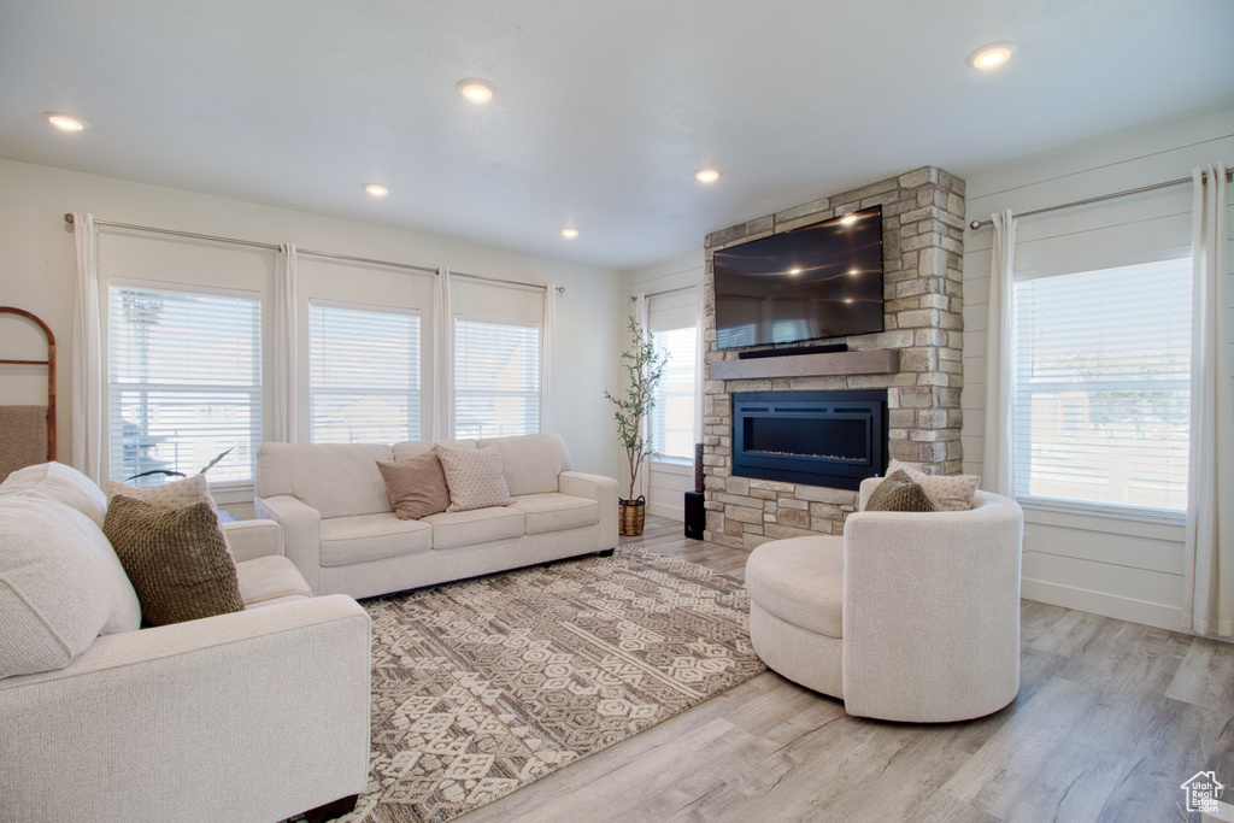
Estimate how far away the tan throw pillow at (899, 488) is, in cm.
219.5
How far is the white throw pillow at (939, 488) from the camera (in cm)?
244.9
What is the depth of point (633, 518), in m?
5.20
